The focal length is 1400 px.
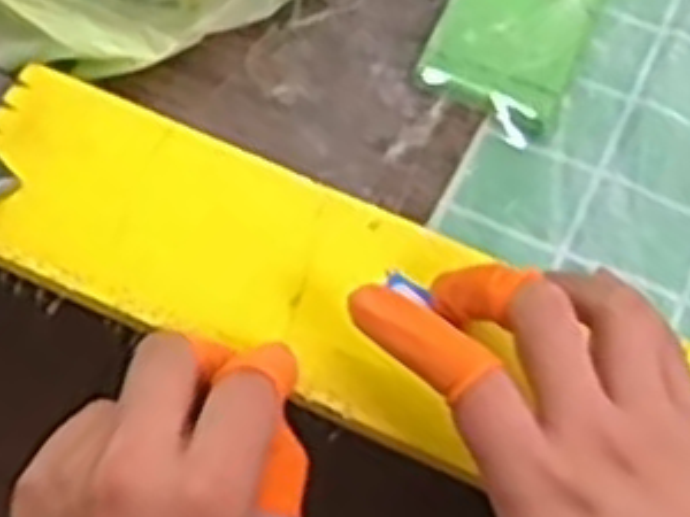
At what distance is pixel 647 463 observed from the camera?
1.461 feet

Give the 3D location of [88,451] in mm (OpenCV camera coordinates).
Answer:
(-79, 60, 427)

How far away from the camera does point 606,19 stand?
588 millimetres

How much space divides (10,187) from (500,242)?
7.36 inches

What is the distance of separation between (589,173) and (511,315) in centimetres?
10.8

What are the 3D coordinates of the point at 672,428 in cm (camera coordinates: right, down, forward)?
(10.6, 5.5, 45.7)

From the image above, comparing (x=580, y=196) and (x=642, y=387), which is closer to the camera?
(x=642, y=387)

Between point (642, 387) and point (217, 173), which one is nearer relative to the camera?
point (642, 387)

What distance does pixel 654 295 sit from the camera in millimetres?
525

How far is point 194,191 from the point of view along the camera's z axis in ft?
1.740

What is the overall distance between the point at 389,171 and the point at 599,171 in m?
0.081

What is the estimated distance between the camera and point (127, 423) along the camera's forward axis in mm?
421

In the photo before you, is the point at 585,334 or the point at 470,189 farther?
the point at 470,189

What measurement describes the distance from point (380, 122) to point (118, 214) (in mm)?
112

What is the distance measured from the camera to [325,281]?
0.514 m

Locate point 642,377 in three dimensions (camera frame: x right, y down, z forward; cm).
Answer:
(9.8, 4.0, 46.4)

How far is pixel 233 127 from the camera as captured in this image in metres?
0.553

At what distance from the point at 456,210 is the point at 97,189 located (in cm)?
13.8

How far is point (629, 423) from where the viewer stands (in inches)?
17.81

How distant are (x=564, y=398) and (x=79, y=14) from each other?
24.5 cm

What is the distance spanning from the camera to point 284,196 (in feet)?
1.745
